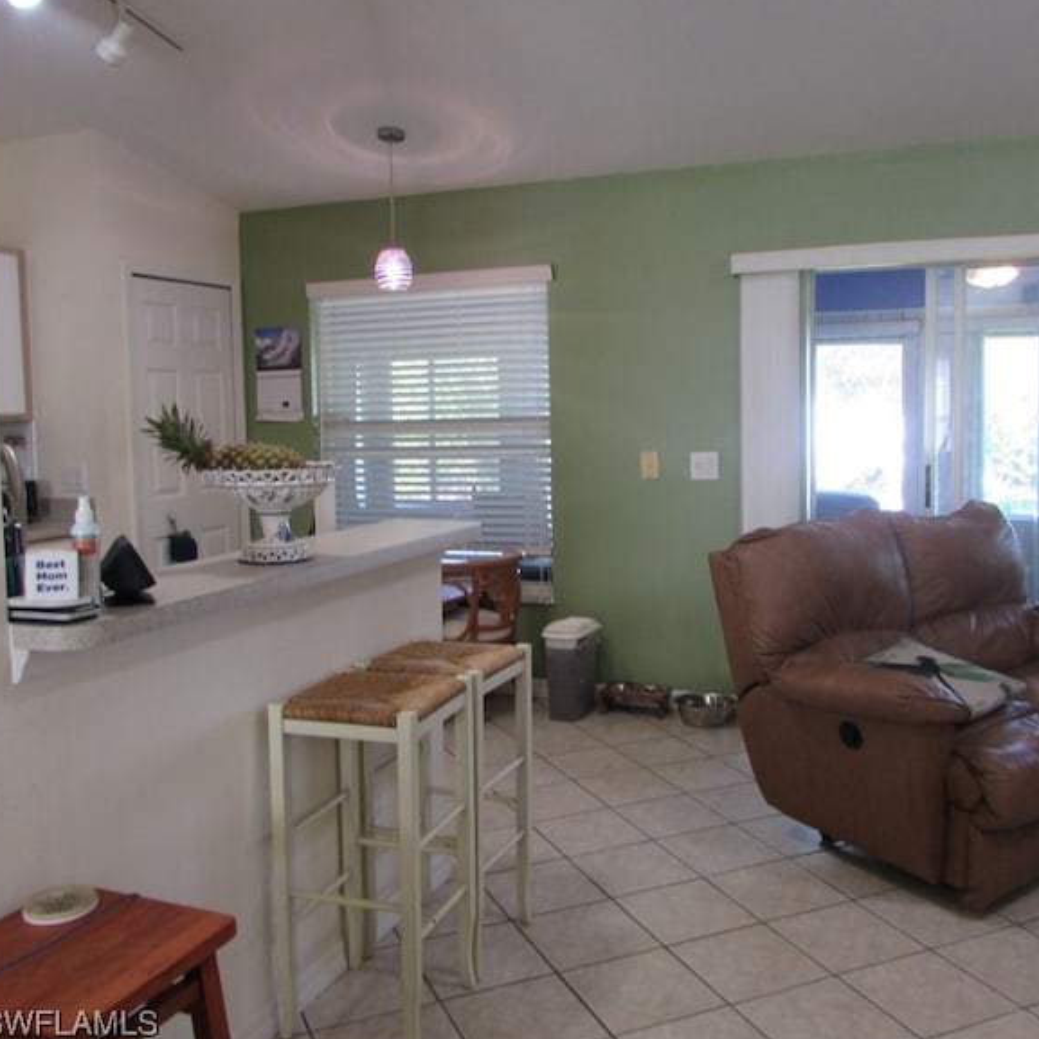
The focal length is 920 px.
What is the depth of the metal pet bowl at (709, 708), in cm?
413.7
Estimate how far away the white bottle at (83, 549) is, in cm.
149.6
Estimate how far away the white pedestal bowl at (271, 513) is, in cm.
210.7
